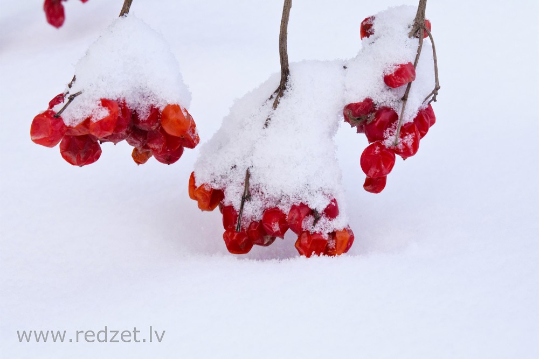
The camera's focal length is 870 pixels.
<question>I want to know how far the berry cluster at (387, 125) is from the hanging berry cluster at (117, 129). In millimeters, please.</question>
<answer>Straight line: 70 mm.</answer>
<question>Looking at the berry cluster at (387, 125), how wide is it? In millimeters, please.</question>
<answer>It measures about 23 mm.</answer>
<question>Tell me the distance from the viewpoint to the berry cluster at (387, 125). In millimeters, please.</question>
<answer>Looks like 228 mm.</answer>
